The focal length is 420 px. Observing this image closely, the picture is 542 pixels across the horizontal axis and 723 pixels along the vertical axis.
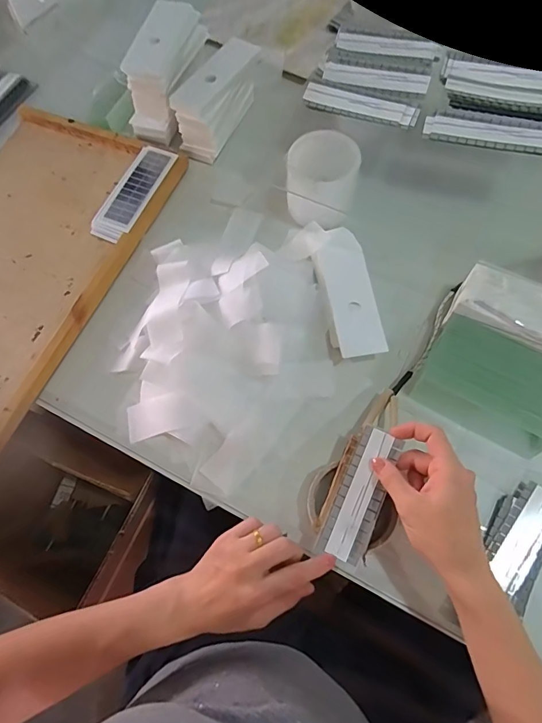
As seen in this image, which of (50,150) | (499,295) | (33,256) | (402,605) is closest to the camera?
(402,605)

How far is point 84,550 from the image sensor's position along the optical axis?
93.2cm

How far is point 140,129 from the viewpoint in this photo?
0.627m

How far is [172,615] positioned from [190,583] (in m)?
0.029

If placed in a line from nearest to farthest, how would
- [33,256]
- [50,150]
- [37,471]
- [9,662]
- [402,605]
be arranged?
[9,662], [402,605], [33,256], [50,150], [37,471]

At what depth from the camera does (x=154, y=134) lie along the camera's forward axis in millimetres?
630

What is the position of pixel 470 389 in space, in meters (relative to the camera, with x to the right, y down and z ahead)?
(0.221, 0.031, 0.465)

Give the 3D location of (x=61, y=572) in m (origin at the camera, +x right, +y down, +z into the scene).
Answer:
(-0.461, 0.464, 0.923)

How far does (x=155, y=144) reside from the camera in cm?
64.0

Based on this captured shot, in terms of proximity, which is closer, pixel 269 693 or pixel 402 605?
pixel 269 693

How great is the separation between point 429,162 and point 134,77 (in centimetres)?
42.6

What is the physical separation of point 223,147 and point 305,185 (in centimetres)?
19.5

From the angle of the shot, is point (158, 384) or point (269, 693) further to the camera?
point (158, 384)

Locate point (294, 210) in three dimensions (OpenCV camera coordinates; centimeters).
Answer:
(3.2, -20.2, 56.1)

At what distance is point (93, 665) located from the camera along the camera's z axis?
1.184ft

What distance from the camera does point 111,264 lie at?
54.3 cm

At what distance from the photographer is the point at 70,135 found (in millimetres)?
646

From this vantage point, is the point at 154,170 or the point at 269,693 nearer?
the point at 269,693

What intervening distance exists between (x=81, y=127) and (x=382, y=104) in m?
0.454

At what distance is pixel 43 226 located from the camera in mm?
594

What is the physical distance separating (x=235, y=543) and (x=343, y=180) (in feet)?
1.387

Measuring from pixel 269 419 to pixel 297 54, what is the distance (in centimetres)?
61.8

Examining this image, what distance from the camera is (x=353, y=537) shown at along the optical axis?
398 millimetres
